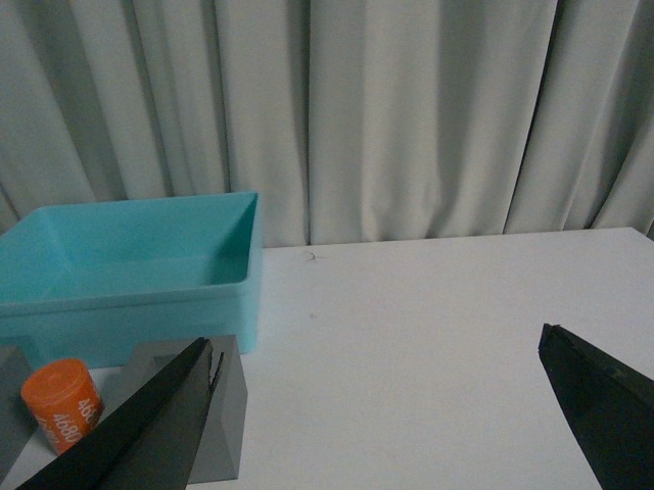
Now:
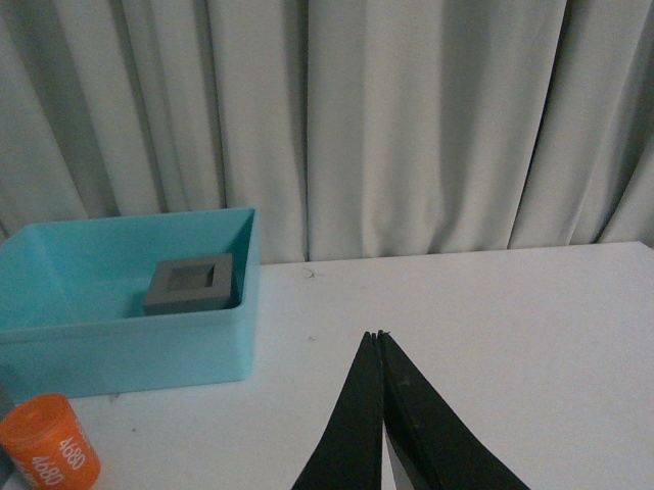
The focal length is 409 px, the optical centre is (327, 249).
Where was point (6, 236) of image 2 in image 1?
[18, 218]
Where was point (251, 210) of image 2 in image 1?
[255, 194]
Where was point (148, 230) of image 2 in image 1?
[155, 213]
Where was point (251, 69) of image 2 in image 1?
[256, 58]
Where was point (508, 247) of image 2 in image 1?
[504, 232]
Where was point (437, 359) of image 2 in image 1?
[432, 336]
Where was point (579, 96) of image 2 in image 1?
[571, 87]
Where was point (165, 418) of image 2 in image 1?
hidden
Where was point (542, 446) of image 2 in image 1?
[527, 414]
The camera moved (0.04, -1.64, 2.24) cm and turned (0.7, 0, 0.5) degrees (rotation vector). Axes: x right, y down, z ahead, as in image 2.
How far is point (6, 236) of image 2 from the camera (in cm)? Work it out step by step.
In image 1: (18, 218)
Lens distortion: small
Corrected for the turn = (18, 218) rotated by (-0.7, 0, -0.5) degrees = (18, 226)
Shift in x = 18 - 6 = 12 px
Pixels from centre = 18 - 327 = -309 px
Depth = (focal length × move right - pixels from centre × move ahead) / shift = (409 × 0.04 - (-309) × 2.24) / 12 = (16.36 - (-692.16)) / 12 = 708.52 / 12 = 59.0 cm
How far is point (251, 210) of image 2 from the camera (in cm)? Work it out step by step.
In image 1: (255, 194)
Lens distortion: small
Corrected for the turn = (255, 194) rotated by (-0.7, 0, -0.5) degrees = (255, 200)
Shift in y = 200 - 210 = -10 px
Pixels from centre = 200 - 249 = -49 px
Depth = (focal length × move down - pixels from centre × move ahead) / shift = (409 × (-1.64) - (-49) × 2.24) / (-10) = (-670.76 - (-109.76)) / (-10) = -561 / (-10) = 56.1 cm
